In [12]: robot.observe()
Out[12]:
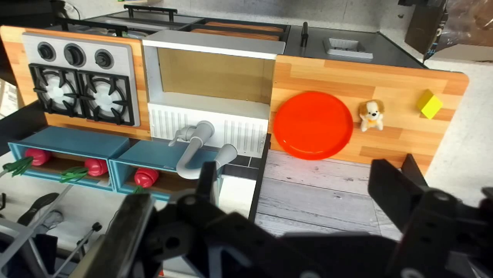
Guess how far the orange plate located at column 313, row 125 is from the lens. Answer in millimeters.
It's 690 mm away.
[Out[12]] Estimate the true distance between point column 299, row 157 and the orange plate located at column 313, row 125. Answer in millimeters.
~87 mm
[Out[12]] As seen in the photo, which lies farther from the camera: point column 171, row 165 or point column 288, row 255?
Point column 171, row 165 is further away.
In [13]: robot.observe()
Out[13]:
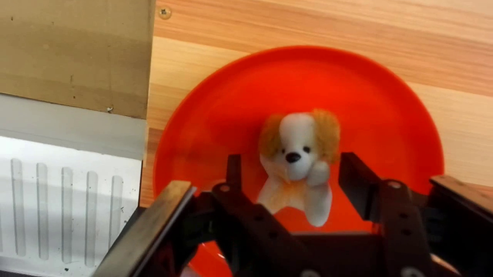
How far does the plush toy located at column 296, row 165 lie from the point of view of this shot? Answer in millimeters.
It's about 176 mm away.
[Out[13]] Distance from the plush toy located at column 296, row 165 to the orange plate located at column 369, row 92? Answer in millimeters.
Around 65 mm.
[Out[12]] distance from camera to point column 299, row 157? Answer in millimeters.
It's about 716 mm away.
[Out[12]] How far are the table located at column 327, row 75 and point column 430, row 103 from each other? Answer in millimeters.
Roughly 215 mm.
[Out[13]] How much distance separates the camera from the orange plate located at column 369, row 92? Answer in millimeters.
It's about 178 mm away.
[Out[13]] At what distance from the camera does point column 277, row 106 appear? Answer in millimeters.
Roughly 188 mm from the viewpoint.
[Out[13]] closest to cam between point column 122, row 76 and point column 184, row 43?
That's point column 184, row 43.
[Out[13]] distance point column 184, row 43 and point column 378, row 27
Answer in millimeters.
That's roughly 120 mm.
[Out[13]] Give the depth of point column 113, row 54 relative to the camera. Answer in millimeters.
Approximately 295 mm.
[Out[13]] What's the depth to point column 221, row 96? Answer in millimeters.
I'd say 186 mm.
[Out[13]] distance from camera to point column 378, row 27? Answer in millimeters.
About 172 mm from the camera.
